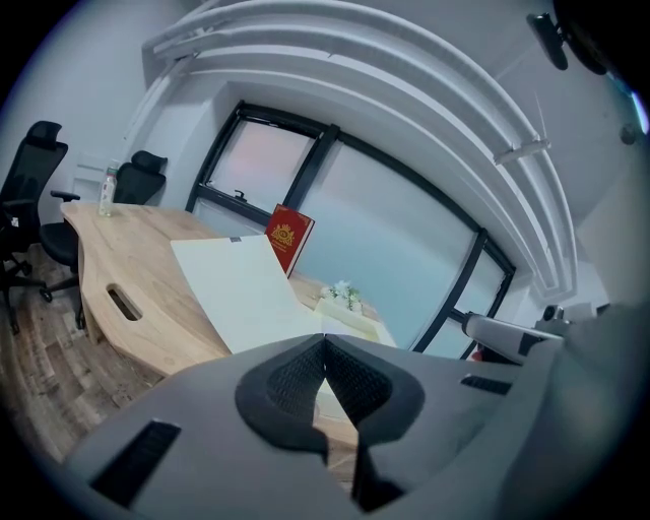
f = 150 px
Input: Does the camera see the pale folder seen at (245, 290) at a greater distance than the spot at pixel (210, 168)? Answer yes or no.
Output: no
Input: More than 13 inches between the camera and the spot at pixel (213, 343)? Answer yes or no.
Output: no
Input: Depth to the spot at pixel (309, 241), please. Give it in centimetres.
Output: 121.2
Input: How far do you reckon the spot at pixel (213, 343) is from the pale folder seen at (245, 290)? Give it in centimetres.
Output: 11.2
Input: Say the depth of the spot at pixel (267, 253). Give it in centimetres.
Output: 40.8
